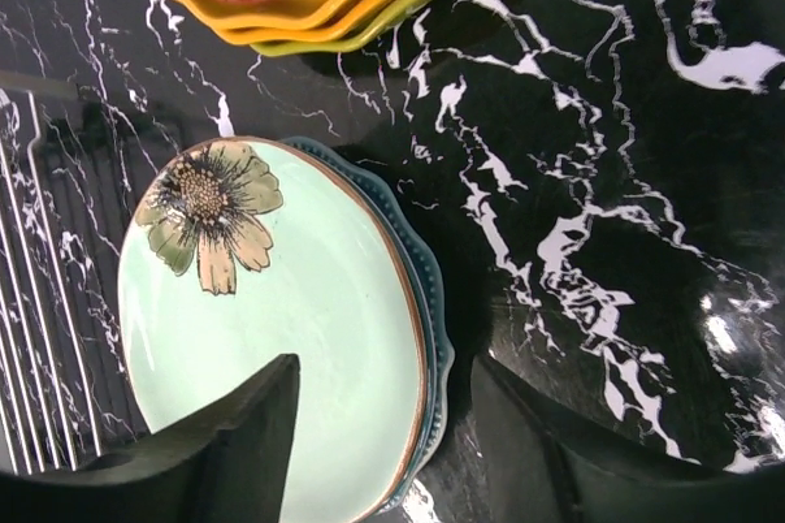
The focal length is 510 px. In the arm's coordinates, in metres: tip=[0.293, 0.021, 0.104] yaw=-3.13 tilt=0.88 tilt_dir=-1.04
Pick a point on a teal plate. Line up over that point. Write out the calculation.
Teal plate: pixel (426, 277)
Going straight down, the gripper lands at: (491, 317)
Error right in the image ≈ -0.020 m
Error up in the image ≈ 0.019 m
Image right, in the arm's axes = (cos(yaw), sin(yaw)) = (cos(-3.13), sin(-3.13)) = (-1.000, -0.012)
Image up, in the arm's axes = (-sin(yaw), cos(yaw)) = (0.012, -1.000)
Move = error right × image right + error up × image up = -0.020 × (-1.000, -0.012) + 0.019 × (0.012, -1.000) = (0.020, -0.019) m
New position = tip + move = (0.293, 0.021) + (0.020, -0.019) = (0.313, 0.002) m
Distance to move = √(0.020² + (-0.019)²) = 0.028 m
Lined up before the move (within 0.02 m)? 0.028 ≥ 0.02, so no
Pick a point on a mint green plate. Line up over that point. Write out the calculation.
Mint green plate: pixel (256, 255)
Going straight down, the gripper lands at: (491, 317)
Error right in the image ≈ -0.113 m
Error up in the image ≈ 0.026 m
Image right, in the arm's axes = (cos(yaw), sin(yaw)) = (cos(-3.13), sin(-3.13)) = (-1.000, -0.012)
Image up, in the arm's axes = (-sin(yaw), cos(yaw)) = (0.012, -1.000)
Move = error right × image right + error up × image up = -0.113 × (-1.000, -0.012) + 0.026 × (0.012, -1.000) = (0.113, -0.025) m
New position = tip + move = (0.293, 0.021) + (0.113, -0.025) = (0.406, -0.004) m
Distance to move = √(0.113² + (-0.025)²) = 0.116 m
Lined up before the move (within 0.02 m)? 0.116 ≥ 0.02, so no
